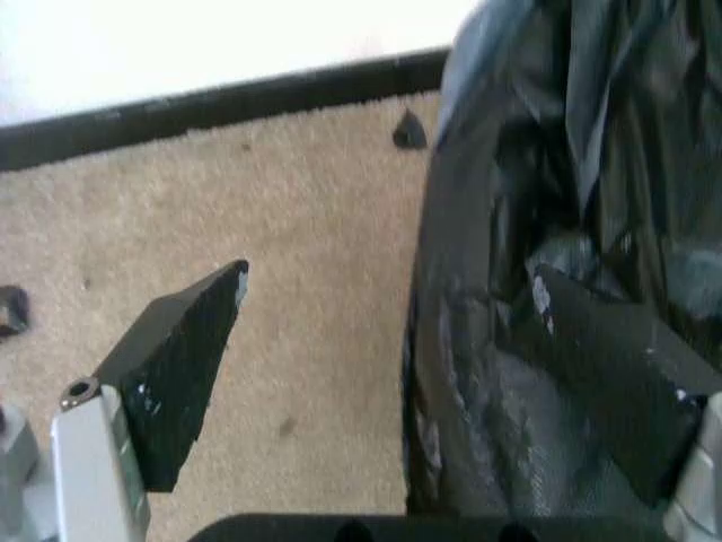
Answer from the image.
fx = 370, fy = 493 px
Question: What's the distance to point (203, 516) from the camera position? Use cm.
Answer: 38.1cm

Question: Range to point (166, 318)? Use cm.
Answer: 9.1cm

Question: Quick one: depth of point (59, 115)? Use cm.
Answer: 45.8cm

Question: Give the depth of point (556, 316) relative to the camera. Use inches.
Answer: 4.4in

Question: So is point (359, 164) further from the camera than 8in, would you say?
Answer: yes

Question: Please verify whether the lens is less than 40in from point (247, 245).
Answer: yes

